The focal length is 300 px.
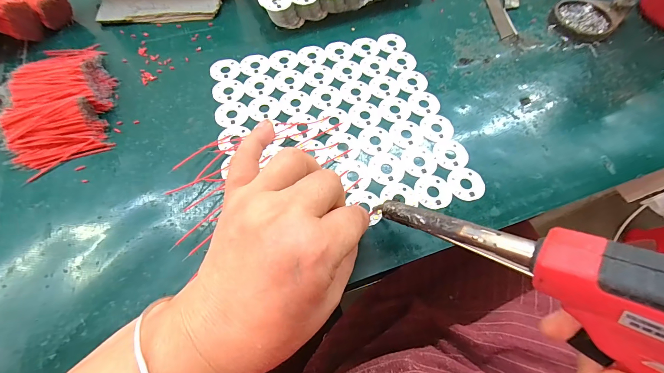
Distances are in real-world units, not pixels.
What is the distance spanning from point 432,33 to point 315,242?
12.26 inches

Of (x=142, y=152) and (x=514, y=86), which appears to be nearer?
(x=142, y=152)

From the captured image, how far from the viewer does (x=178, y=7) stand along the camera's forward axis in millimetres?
348

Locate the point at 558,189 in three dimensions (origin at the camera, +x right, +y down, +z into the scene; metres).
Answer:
(0.195, 0.002, 0.254)

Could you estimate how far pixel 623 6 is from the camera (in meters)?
0.353

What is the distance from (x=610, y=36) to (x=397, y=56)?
258mm

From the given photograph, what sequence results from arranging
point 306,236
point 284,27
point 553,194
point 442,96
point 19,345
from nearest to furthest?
point 306,236 → point 19,345 → point 553,194 → point 442,96 → point 284,27

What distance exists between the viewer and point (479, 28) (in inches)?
13.77

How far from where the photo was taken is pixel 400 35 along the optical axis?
13.46 inches

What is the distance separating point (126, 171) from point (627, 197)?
58.9cm

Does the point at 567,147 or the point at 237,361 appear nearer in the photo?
the point at 237,361

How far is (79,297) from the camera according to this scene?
0.205 metres

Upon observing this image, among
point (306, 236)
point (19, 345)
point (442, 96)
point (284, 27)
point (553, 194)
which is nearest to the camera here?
point (306, 236)

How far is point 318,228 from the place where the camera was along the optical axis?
0.155 m

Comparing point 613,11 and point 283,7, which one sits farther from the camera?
point 613,11

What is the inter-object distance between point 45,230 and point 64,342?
8.7 cm

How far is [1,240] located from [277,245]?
0.761ft

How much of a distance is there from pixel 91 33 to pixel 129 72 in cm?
8.5

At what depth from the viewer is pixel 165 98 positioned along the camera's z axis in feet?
0.954

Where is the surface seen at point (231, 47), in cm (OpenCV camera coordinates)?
(-11.0, -15.2, 32.4)

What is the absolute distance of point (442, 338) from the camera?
0.297 m

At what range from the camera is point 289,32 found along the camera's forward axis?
344 millimetres

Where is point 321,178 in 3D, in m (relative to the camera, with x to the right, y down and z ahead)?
(-0.006, -0.005, 0.177)
